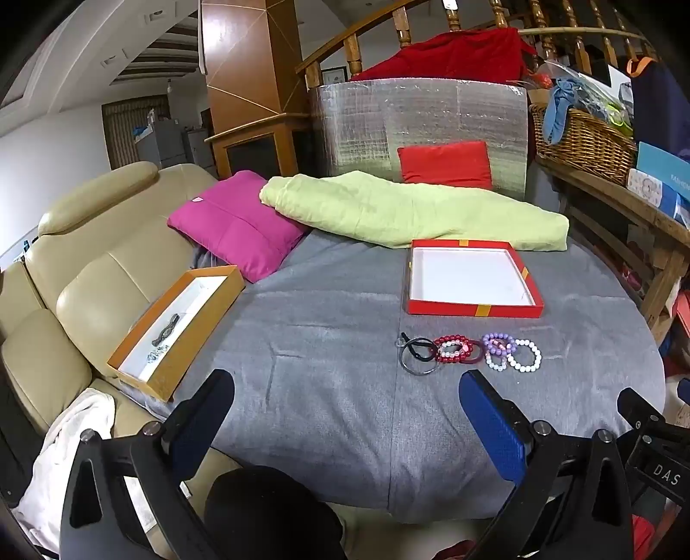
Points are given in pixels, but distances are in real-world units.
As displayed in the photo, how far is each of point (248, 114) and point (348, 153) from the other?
517 millimetres

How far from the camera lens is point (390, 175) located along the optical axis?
1.169 m

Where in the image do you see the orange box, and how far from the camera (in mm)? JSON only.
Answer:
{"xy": [173, 371], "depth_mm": 403}

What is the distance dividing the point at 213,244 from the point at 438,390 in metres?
0.647

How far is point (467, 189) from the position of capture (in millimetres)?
860

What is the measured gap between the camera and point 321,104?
1.011 meters

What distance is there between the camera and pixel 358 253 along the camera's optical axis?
0.693 m

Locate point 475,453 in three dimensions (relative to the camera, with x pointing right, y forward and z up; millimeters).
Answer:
(170, 266, -205)

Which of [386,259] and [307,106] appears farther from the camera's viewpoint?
[307,106]

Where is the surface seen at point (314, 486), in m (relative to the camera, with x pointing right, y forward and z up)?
(-0.041, 0.291, -0.261)

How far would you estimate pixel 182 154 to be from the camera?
11.248ft

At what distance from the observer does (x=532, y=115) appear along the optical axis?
2.213ft

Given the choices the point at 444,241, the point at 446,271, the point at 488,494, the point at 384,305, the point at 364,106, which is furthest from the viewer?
the point at 364,106

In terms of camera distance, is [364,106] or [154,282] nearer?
[154,282]

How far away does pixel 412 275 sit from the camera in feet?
1.862

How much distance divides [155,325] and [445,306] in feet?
2.100

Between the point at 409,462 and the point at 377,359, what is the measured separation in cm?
16.8

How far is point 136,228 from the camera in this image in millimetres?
610
